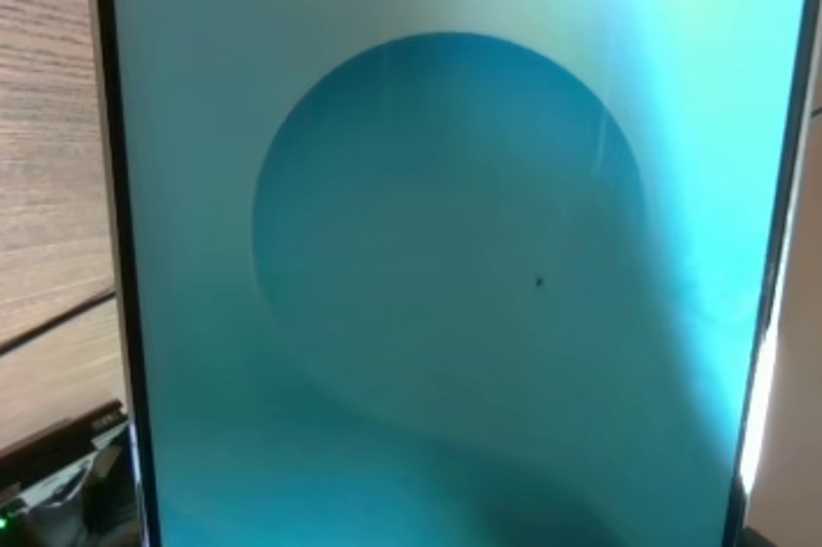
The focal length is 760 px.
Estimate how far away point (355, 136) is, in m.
0.075
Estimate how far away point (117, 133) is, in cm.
7.5
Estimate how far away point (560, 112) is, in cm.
7.4
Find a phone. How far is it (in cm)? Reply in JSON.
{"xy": [459, 77], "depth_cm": 7.3}
